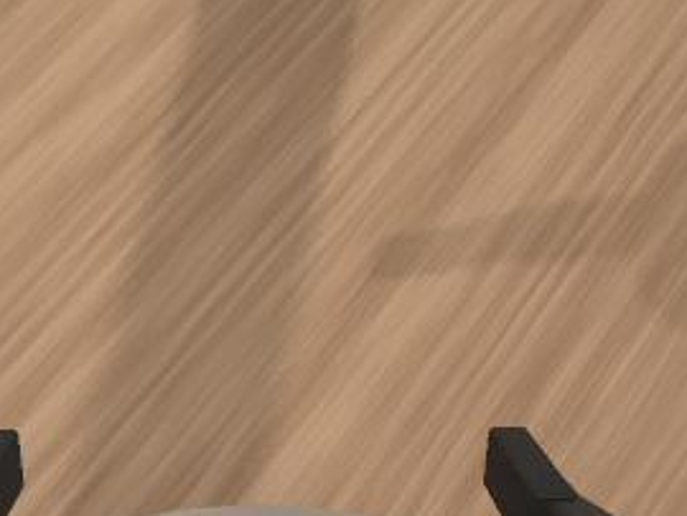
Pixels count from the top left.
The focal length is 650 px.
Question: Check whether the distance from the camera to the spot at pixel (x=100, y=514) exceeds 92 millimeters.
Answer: yes

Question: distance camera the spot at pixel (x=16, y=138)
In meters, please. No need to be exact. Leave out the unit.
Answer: 0.20

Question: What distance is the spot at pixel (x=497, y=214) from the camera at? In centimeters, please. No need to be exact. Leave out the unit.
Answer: 27

